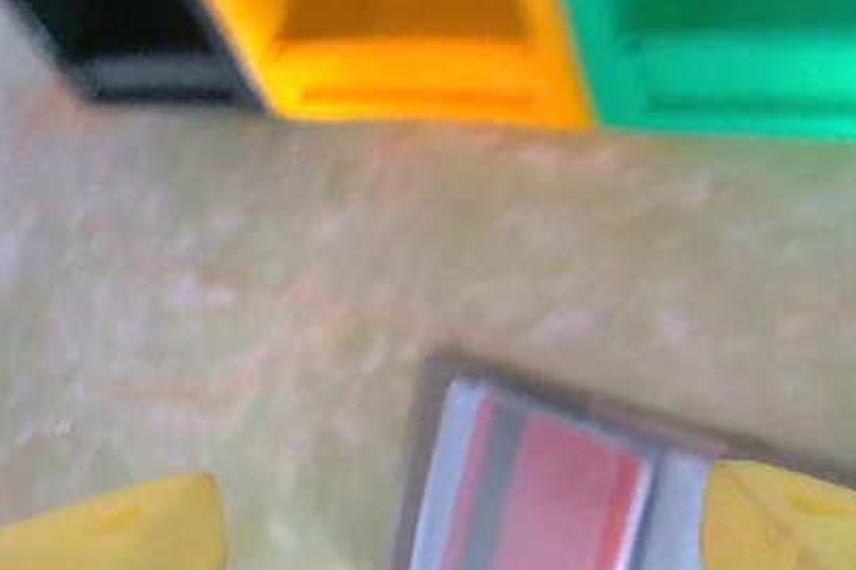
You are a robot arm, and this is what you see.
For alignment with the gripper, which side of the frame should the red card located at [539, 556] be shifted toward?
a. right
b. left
b.
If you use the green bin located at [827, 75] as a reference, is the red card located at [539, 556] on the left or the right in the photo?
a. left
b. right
a.
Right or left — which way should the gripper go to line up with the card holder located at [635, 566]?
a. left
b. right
b.
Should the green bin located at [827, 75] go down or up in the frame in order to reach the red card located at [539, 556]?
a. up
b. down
b.
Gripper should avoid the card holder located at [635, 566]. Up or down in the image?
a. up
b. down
a.
